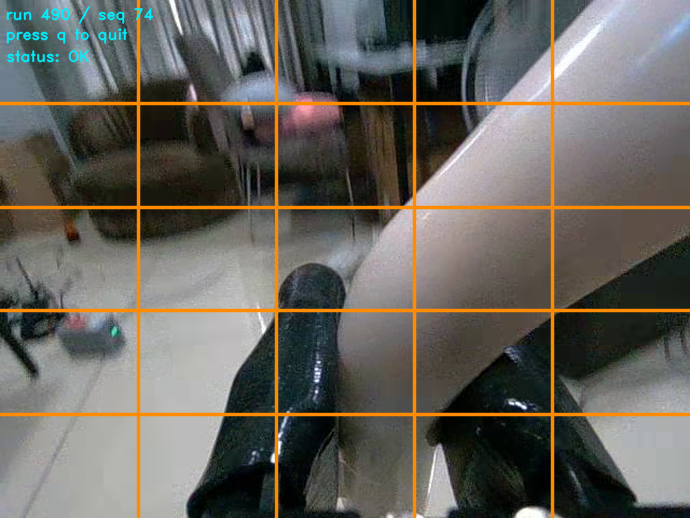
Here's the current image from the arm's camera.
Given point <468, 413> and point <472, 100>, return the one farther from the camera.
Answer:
point <472, 100>
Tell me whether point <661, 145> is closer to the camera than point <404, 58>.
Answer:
yes
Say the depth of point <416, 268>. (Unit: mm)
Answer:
about 57 millimetres
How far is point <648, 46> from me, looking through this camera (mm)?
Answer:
about 61 millimetres
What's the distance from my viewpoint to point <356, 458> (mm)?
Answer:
about 74 millimetres
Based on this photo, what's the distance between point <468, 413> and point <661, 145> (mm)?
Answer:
about 47 millimetres
